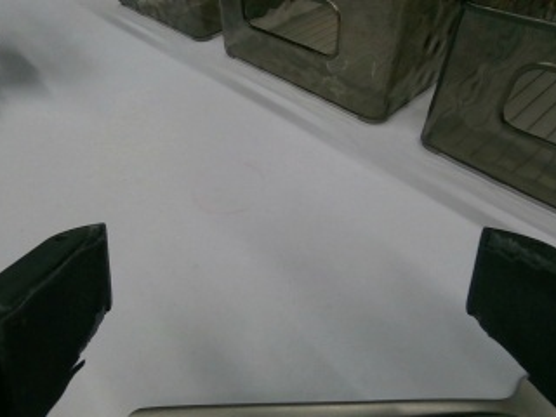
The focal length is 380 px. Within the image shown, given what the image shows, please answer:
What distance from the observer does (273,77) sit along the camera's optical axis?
27.5 cm

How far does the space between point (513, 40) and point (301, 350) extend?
0.15 meters

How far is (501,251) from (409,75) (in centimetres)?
16.7

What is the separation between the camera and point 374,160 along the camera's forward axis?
0.21 m

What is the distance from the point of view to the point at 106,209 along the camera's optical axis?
193 millimetres

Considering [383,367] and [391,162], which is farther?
[391,162]

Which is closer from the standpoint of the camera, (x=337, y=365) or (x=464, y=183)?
(x=337, y=365)

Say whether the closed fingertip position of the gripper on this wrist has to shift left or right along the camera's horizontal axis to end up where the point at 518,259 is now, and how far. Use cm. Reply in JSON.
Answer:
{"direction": "right", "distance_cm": 4.8}

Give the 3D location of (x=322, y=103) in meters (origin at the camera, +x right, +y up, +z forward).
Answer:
(0.028, 0.069, 0.250)

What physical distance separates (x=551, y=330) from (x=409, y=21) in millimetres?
168

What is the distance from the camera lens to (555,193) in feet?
0.59

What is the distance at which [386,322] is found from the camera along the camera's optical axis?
14.9cm

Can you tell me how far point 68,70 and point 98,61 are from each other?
2.5 cm

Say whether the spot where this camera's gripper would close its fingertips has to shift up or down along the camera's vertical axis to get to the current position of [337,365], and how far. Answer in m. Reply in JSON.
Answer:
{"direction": "down", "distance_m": 0.050}

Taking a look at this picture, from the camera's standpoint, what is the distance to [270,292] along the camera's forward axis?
6.25 inches

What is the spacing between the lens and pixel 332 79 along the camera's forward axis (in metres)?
0.23

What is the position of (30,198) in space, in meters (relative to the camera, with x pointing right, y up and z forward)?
(-0.138, 0.005, 0.200)

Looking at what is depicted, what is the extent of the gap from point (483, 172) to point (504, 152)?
1.7 cm

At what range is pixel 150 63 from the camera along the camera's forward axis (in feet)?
0.98

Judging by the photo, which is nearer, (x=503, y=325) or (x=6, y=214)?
(x=503, y=325)

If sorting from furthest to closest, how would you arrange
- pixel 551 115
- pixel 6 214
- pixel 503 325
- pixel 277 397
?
pixel 551 115 → pixel 6 214 → pixel 277 397 → pixel 503 325

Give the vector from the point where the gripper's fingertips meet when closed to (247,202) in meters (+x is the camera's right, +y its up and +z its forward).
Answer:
(-0.016, 0.010, 0.081)

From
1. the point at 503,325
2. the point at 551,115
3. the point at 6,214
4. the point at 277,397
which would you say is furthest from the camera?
the point at 551,115

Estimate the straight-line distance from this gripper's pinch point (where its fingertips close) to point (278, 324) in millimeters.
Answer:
53

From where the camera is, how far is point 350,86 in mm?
227

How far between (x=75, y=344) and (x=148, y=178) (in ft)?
0.50

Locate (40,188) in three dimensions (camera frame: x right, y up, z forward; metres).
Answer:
(-0.136, 0.011, 0.206)
